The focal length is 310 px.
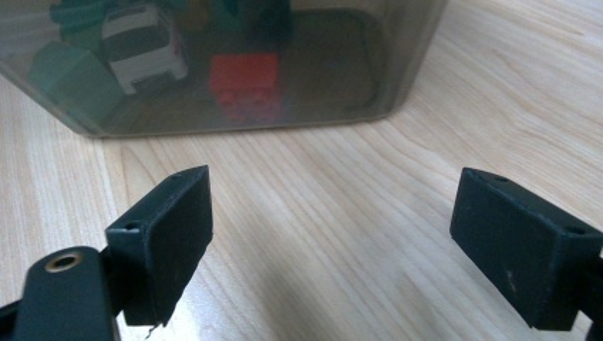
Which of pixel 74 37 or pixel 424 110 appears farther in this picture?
pixel 424 110

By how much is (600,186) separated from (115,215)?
221mm

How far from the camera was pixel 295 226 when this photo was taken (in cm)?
13.5

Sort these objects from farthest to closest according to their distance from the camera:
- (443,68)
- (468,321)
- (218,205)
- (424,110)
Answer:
1. (443,68)
2. (424,110)
3. (218,205)
4. (468,321)

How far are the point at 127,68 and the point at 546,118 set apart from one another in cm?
21.0

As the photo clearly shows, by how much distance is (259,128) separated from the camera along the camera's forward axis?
165mm

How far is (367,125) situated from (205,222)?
0.348ft

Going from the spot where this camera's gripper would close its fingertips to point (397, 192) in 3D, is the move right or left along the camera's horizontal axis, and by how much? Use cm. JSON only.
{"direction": "right", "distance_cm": 3.6}

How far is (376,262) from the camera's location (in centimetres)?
12.5

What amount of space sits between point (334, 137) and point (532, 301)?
109 mm

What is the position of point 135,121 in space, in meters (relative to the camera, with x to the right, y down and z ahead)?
(-0.084, -0.025, 0.156)

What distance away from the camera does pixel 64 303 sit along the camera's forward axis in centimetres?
5.0

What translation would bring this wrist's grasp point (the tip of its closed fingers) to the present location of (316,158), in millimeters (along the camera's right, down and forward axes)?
(-1, -12, 41)

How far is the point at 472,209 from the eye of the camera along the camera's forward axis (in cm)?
8.7

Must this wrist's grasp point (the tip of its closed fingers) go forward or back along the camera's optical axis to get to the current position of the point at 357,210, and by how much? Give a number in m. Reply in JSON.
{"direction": "forward", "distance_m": 0.026}

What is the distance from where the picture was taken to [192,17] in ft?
0.368

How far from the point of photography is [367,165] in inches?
5.97

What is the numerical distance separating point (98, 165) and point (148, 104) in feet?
0.142

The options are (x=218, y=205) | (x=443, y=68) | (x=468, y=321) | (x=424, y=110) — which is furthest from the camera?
(x=443, y=68)

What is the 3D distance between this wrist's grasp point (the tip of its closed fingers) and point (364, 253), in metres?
0.036

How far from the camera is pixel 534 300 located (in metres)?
0.067

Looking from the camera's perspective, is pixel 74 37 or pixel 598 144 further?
pixel 598 144

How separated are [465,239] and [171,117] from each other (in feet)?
0.457

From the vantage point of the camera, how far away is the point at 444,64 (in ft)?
0.637

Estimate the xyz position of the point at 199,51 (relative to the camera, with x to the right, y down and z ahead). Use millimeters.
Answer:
(-41, -48, 125)

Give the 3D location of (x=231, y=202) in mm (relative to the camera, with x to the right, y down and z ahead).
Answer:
(-32, 15, 142)
